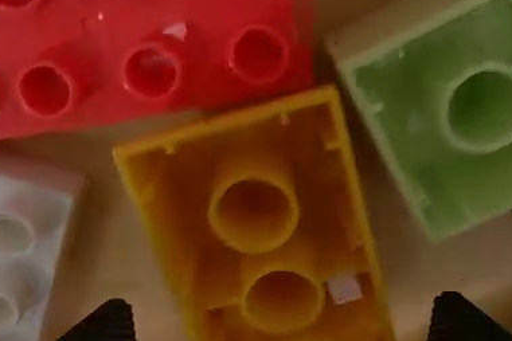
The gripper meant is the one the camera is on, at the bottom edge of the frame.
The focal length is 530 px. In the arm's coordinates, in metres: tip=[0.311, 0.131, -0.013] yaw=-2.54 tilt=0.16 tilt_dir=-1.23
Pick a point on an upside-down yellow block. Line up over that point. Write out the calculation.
Upside-down yellow block: at (299, 297)
Where the gripper would land: (284, 325)
Error right in the image ≈ 0.003 m
Error up in the image ≈ 0.009 m
Image right, in the arm's axes = (cos(yaw), sin(yaw)) = (cos(-2.54), sin(-2.54)) = (-0.824, -0.566)
Image up, in the arm's axes = (-sin(yaw), cos(yaw)) = (0.566, -0.824)
Move = error right × image right + error up × image up = 0.003 × (-0.824, -0.566) + 0.009 × (0.566, -0.824) = (0.003, -0.009) m
Target = tip + move = (0.311, 0.131) + (0.003, -0.009) = (0.314, 0.122) m
Length of the move = √(0.003² + (-0.009)²) = 0.009 m
Lined up already (within 0.02 m)? 0.009 < 0.02, so yes
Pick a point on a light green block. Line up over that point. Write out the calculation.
Light green block: at (488, 95)
Where the gripper would land: (284, 325)
Error right in the image ≈ 0.031 m
Error up in the image ≈ 0.043 m
Image right, in the arm's axes = (cos(yaw), sin(yaw)) = (cos(-2.54), sin(-2.54)) = (-0.824, -0.566)
Image up, in the arm's axes = (-sin(yaw), cos(yaw)) = (0.566, -0.824)
Move = error right × image right + error up × image up = 0.031 × (-0.824, -0.566) + 0.043 × (0.566, -0.824) = (-0.001, -0.053) m
Target = tip + move = (0.311, 0.131) + (-0.001, -0.053) = (0.310, 0.078) m
Length of the move = √((-0.001)² + (-0.053)²) = 0.053 m
Lined up already (within 0.02 m)? 0.053 ≥ 0.02, so no
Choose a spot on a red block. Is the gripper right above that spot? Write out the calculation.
Red block: at (97, 11)
Where the gripper would land: (284, 325)
Error right in the image ≈ -0.027 m
Error up in the image ≈ 0.056 m
Image right, in the arm's axes = (cos(yaw), sin(yaw)) = (cos(-2.54), sin(-2.54)) = (-0.824, -0.566)
Image up, in the arm's axes = (-sin(yaw), cos(yaw)) = (0.566, -0.824)
Move = error right × image right + error up × image up = -0.027 × (-0.824, -0.566) + 0.056 × (0.566, -0.824) = (0.054, -0.031) m
Target = tip + move = (0.311, 0.131) + (0.054, -0.031) = (0.365, 0.100) m
Length of the move = √(0.054² + (-0.031)²) = 0.062 m
Lined up (within 0.02 m)? 0.062 ≥ 0.02, so no
